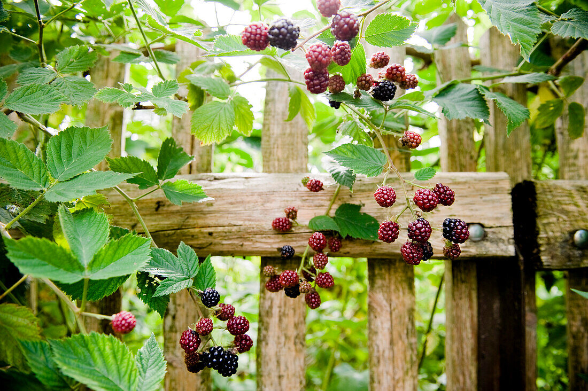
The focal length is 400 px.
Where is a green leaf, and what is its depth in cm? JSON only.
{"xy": [84, 185], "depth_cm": 32.0}
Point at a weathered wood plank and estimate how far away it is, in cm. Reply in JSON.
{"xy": [273, 193], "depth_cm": 52.0}
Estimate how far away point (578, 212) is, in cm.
53.1
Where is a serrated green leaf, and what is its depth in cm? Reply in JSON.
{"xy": [77, 150], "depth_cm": 33.8}
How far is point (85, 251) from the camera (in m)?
0.286
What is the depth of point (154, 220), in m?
0.516
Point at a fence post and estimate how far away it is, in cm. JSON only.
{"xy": [507, 274], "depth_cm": 56.7}
